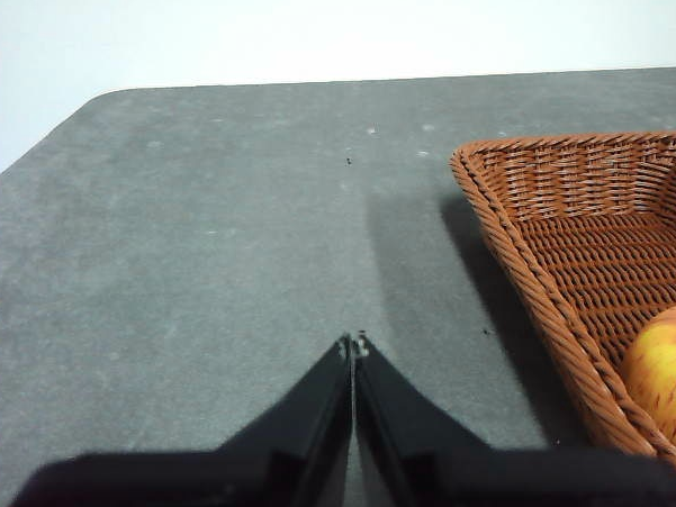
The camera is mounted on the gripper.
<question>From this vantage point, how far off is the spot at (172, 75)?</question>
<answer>71 centimetres.</answer>
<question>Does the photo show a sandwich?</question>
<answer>No.</answer>
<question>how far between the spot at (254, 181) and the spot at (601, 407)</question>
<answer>35 centimetres.</answer>
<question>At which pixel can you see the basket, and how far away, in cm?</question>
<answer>(569, 237), 36 centimetres</answer>
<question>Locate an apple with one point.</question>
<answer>(670, 367)</answer>
